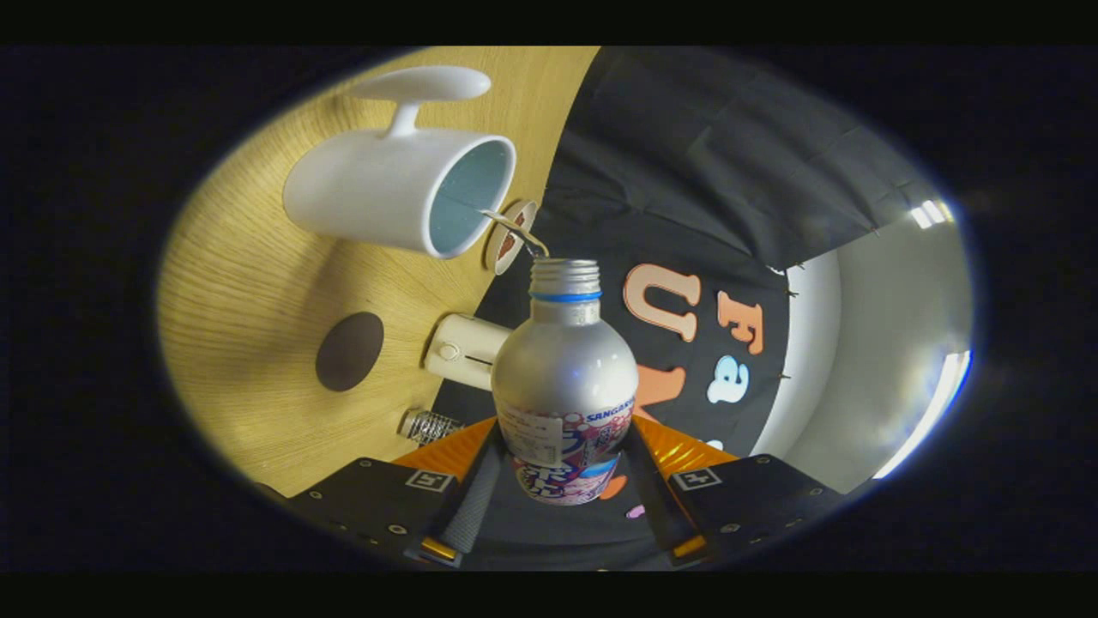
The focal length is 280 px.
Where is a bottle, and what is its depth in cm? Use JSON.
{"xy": [566, 378], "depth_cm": 9.9}
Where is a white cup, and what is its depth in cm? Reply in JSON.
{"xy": [390, 187], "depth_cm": 6.8}
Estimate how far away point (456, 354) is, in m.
0.441
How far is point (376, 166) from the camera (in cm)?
6.4
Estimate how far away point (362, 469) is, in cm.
6.7
